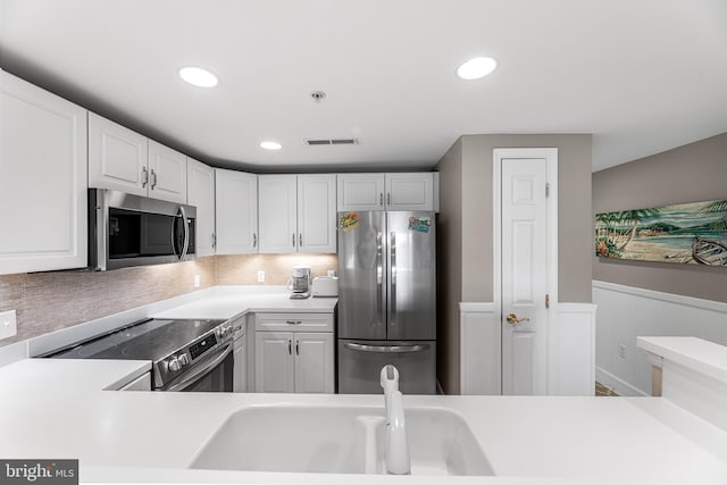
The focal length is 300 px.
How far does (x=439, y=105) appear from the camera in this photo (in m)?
1.76

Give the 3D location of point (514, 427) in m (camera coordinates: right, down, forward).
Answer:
(0.45, 0.55, 0.88)

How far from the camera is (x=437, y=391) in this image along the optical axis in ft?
9.11

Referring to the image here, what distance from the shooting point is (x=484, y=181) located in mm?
2256

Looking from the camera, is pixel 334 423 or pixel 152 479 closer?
pixel 152 479

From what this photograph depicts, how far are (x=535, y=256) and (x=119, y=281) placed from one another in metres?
3.01

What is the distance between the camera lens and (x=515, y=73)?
1.42m

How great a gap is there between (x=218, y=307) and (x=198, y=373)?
0.93 m

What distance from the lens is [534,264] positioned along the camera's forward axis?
7.29ft

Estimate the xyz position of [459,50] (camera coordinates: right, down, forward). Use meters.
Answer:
(0.40, -0.81, 1.25)

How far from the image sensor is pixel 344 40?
3.88ft

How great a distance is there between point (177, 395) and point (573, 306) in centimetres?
252

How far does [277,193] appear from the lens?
3102 millimetres

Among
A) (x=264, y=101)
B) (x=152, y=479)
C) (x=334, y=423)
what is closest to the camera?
(x=152, y=479)

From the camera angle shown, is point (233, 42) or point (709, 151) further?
point (709, 151)

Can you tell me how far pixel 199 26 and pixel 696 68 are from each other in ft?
7.20

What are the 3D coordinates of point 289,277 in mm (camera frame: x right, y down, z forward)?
(-838, 397, 3340)

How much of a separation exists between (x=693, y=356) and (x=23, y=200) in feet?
8.19

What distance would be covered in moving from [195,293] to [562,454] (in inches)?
121

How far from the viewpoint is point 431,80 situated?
58.1 inches

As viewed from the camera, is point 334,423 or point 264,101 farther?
point 264,101

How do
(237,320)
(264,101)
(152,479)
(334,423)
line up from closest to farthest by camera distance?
1. (152,479)
2. (334,423)
3. (264,101)
4. (237,320)

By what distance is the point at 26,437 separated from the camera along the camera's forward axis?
2.89 ft
